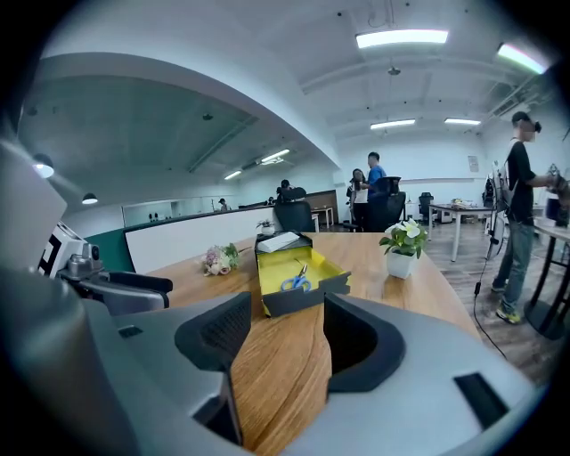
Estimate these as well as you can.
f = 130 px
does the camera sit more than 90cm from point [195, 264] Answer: No.
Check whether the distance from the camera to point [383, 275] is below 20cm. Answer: No.
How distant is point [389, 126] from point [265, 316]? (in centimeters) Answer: 528.3cm.
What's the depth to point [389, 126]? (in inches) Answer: 114.8in.
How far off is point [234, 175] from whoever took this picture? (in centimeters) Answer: 569.7cm.
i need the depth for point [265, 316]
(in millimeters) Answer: 236mm.
